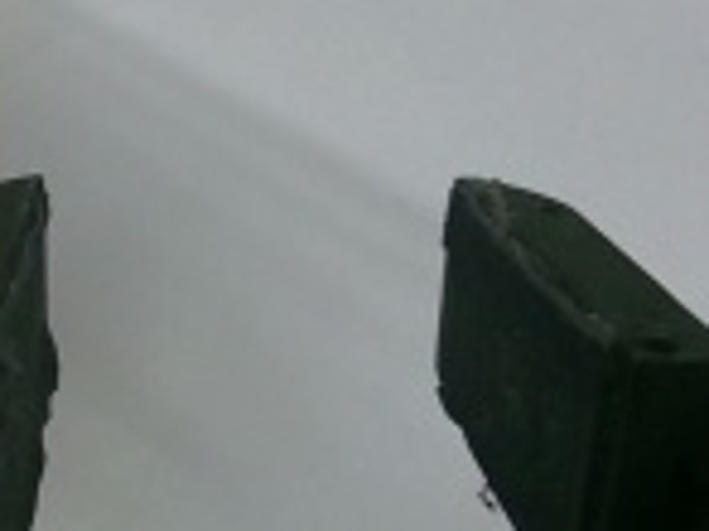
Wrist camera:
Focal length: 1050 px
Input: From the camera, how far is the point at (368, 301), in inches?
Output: Roughly 9.6 inches from the viewpoint.
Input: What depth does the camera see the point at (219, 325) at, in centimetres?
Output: 23.6 centimetres.
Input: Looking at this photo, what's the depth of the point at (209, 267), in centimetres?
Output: Close to 24.7 centimetres.
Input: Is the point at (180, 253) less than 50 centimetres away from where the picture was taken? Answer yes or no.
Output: Yes
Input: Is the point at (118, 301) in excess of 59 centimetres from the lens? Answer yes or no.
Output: No
